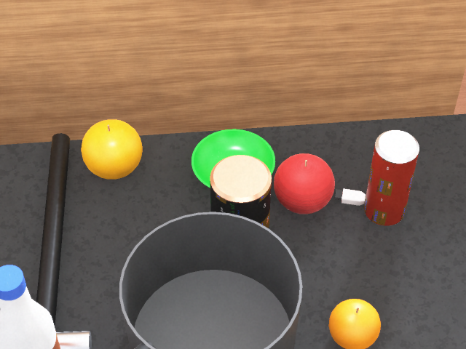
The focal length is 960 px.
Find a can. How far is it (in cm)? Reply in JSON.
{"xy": [242, 188], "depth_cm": 114.3}
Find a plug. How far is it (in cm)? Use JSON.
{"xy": [350, 196], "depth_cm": 126.0}
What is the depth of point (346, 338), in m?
1.096
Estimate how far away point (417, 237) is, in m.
1.233
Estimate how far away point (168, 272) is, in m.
1.171
